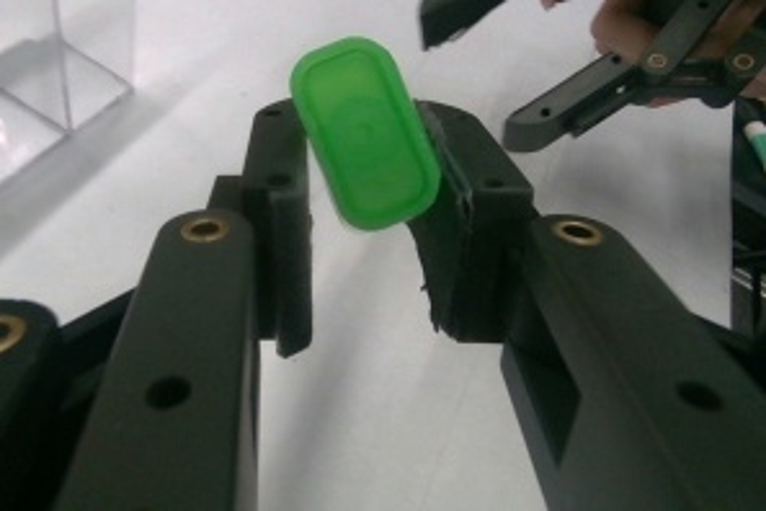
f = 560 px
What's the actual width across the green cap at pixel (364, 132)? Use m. 0.018 m
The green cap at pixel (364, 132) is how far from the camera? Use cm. 9.3 cm
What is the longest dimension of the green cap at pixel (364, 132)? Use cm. 3.1 cm
